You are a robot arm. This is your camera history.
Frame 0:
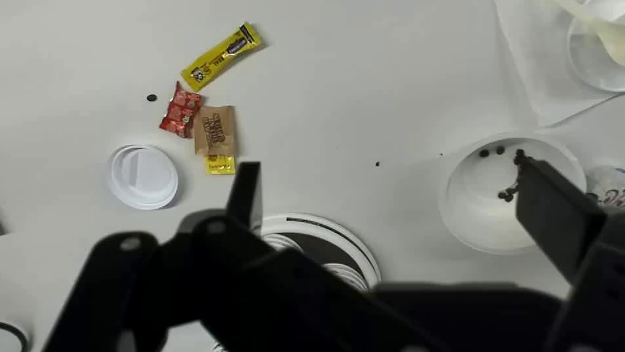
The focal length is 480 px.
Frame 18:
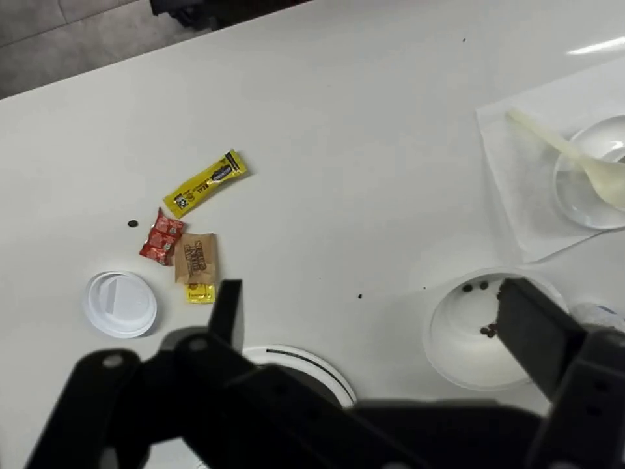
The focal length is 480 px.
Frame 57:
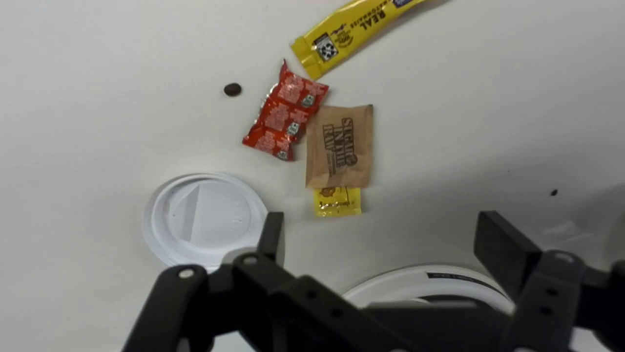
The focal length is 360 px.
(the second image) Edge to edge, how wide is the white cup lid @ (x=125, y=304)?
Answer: Around 3.6 in across.
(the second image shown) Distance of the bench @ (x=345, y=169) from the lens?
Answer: Close to 20.7 in.
